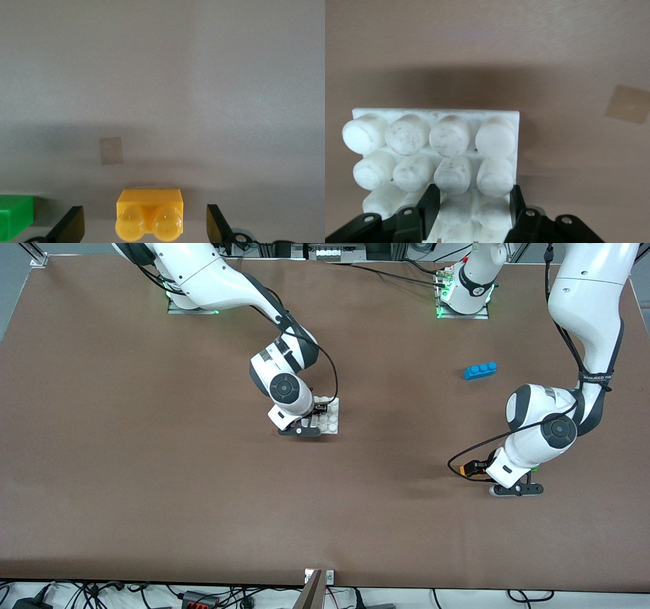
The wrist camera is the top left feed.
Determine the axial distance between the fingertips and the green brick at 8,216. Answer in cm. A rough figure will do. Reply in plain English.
Along the gripper's pointing direction, the green brick at 8,216 lies ahead of the fingertips by 3 cm.
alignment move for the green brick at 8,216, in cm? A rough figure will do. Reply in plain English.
Aligning the claw with the green brick at 8,216 in the end effector's frame takes 13 cm left and 2 cm down.
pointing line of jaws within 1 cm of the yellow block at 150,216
No
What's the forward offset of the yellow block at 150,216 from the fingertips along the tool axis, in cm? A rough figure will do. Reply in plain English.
The yellow block at 150,216 lies ahead of the gripper tips, along the gripper axis, by 3 cm.
